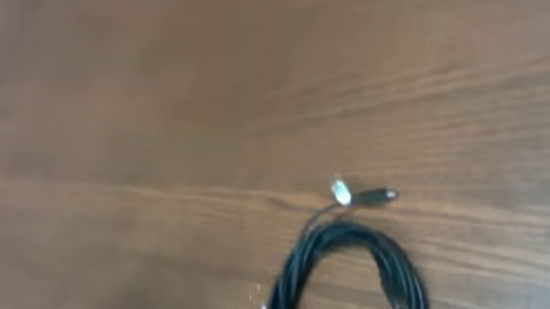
**Question:** Estimate the true distance between the spot at (494,274) and the spot at (271,181). [mm]
**Answer:** approximately 220 millimeters

**Question:** Estimate the true distance between the spot at (530,52) and the spot at (82,231). [mm]
**Answer:** approximately 497 millimeters

**Question:** Estimate the true distance between the spot at (461,77) and the spot at (442,118). [mm]
**Answer:** approximately 38 millimeters

**Question:** Judging by depth only, is the spot at (271,181) nearer to the viewer than the spot at (442,118)?
**Answer:** no

